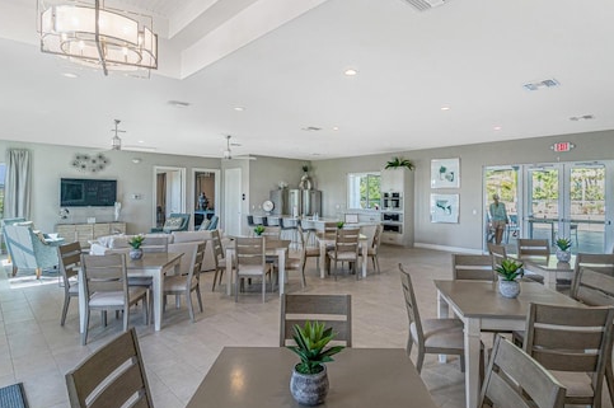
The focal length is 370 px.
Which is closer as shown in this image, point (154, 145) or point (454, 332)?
point (454, 332)

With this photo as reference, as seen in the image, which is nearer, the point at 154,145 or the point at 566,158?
the point at 566,158

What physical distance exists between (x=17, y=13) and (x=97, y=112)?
3.06m

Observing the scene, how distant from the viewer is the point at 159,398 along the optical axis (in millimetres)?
2842

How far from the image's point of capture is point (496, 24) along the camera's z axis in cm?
275

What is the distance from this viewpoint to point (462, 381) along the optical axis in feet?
9.80

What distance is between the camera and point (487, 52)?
10.8ft

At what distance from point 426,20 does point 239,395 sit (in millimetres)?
2719

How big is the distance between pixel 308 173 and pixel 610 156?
903cm

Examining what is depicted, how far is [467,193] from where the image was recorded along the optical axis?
31.2ft

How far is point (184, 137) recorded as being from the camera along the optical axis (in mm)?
8675

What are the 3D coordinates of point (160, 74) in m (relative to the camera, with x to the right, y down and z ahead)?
(-1.61, -1.44, 4.08)

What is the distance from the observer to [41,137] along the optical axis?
9.04 meters

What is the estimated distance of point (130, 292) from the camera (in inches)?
162

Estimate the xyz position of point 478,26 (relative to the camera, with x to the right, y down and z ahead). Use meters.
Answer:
(1.34, -1.39, 2.77)

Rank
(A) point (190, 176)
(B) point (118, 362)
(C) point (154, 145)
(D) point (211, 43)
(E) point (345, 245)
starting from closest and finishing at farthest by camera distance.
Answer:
1. (B) point (118, 362)
2. (D) point (211, 43)
3. (E) point (345, 245)
4. (C) point (154, 145)
5. (A) point (190, 176)

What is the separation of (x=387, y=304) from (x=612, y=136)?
6.08 metres

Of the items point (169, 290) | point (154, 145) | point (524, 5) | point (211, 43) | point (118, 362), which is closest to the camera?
point (118, 362)

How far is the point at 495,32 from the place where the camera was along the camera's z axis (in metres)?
2.87

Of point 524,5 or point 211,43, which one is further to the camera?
point 211,43

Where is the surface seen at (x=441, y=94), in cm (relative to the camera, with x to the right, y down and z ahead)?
(177, -144, 472)

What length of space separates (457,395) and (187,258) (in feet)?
15.3

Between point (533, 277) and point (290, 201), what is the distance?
9.40 meters
